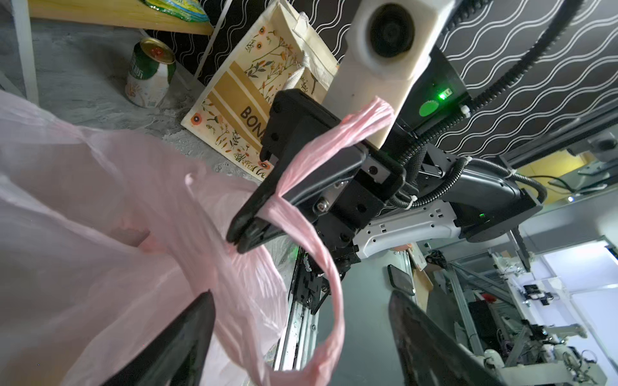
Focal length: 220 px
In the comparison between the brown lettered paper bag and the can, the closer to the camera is the can.
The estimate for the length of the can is 122 millimeters.
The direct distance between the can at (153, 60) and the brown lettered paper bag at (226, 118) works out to 147 millimeters.
